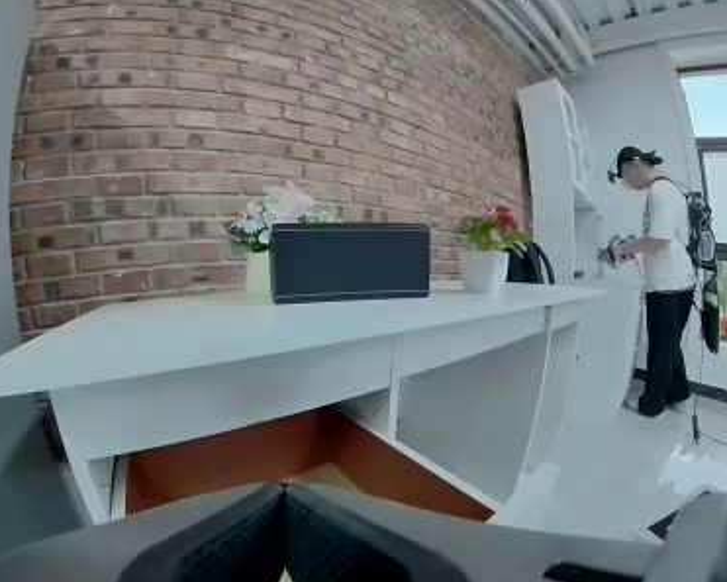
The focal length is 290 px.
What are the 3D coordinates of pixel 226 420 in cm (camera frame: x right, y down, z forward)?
(-11.4, 10.9, 21.9)

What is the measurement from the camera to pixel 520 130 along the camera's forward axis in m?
2.020

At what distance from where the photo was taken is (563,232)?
179.7 centimetres

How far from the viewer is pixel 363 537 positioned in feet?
0.201

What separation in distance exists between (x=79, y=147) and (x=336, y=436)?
88.2 cm

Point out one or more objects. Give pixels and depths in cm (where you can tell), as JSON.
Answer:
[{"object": "open drawer", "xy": [236, 459]}, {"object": "black box", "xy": [351, 259], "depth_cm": 39.4}]

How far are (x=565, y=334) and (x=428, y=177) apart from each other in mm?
825

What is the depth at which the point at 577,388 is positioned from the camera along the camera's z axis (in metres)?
1.649

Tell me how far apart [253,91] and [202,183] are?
34.6 cm

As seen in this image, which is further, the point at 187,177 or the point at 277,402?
the point at 187,177

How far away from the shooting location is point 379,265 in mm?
408

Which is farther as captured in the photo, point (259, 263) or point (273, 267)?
point (259, 263)

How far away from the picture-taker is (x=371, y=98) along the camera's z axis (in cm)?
110.9

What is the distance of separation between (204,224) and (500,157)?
1767mm

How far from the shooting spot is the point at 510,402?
0.783 metres

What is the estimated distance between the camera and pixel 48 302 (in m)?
0.482

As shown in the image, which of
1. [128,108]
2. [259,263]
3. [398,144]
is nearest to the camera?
[259,263]

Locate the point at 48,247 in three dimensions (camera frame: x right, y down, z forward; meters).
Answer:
(-0.734, -0.139, 0.481)
